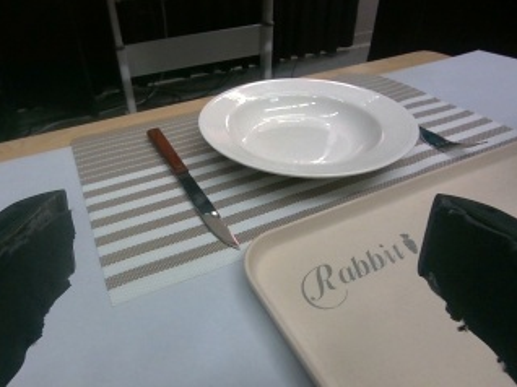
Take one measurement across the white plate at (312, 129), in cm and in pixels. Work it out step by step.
Physical span ≈ 20.5 cm
Opposite edges: (200, 127), (417, 127)
Span in pixels = 417 − 200 = 217 px
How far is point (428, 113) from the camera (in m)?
0.427
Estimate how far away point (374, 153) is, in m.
0.318
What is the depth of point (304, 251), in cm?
25.8
